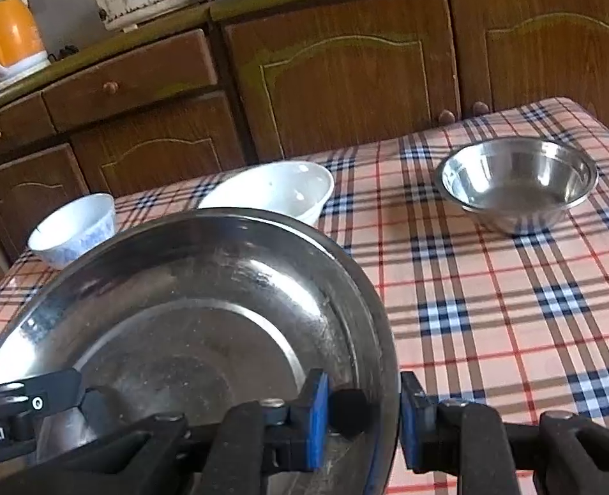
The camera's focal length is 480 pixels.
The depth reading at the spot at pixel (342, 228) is 517 millimeters.
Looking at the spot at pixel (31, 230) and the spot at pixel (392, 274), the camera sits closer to the spot at pixel (392, 274).
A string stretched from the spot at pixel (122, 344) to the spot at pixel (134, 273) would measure 34 millimeters.
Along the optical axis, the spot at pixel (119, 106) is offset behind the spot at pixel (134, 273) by 604 millimeters.
